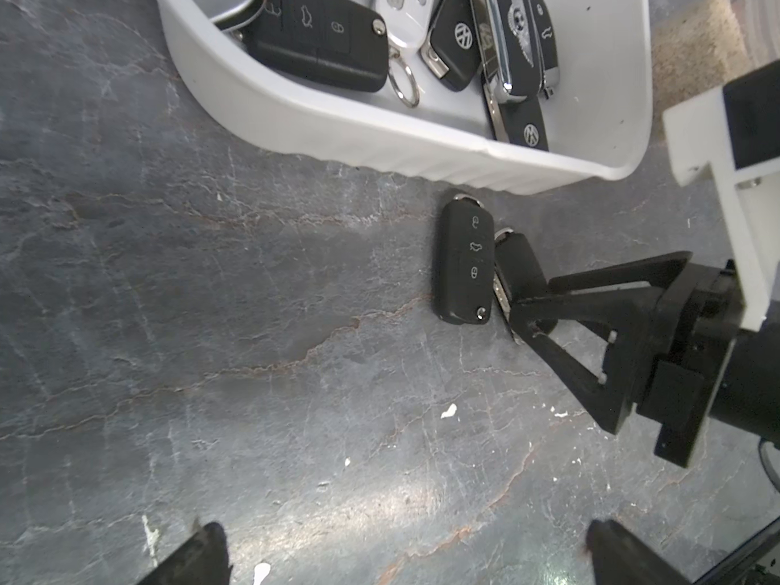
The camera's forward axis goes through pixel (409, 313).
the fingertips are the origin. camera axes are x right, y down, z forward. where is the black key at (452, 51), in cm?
(2.4, -18.7, 11.1)

